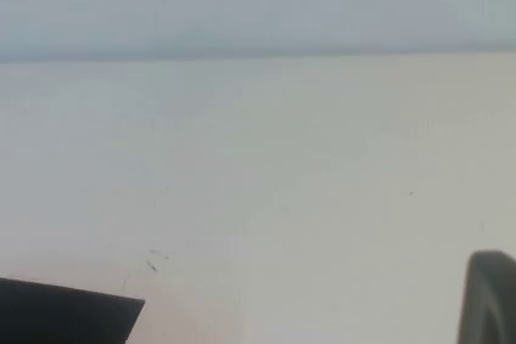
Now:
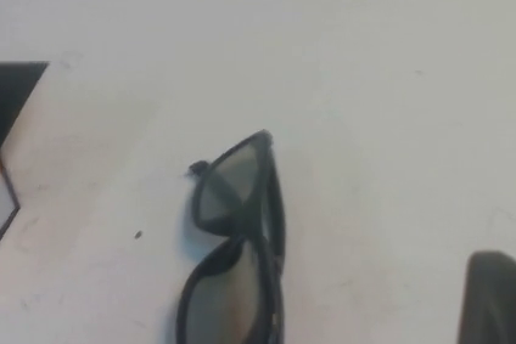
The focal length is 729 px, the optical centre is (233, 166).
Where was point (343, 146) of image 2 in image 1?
out of view
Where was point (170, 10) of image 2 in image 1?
[255, 212]
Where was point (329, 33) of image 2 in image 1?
[407, 270]
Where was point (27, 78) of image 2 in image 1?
[125, 317]
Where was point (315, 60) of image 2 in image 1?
[394, 304]
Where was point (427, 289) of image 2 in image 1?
out of view
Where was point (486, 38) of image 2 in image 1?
out of view
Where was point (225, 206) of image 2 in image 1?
out of view
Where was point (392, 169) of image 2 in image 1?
out of view
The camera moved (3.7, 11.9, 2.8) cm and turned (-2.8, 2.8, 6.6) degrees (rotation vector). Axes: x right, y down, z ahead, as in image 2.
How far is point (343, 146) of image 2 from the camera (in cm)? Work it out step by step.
Same point in image 1: out of view, so can't triangulate
Depth ≈ 37.9 cm
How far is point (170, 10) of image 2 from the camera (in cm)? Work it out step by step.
Same point in image 1: (255, 212)
Lens distortion: small
Without the rotation = (255, 212) rotated by (2.8, -2.8, -6.6) degrees = (223, 176)
Disparity in y = 176 - 10 = 166 px
Pixels from centre = 176 - 166 = 10 px
Depth = (focal length × move down - pixels from centre × move ahead) / disparity = (729 × 11.9 - 10 × 2.8) / 166 = (8675.1 - 28) / 166 = 8647.1 / 166 = 52.1 cm
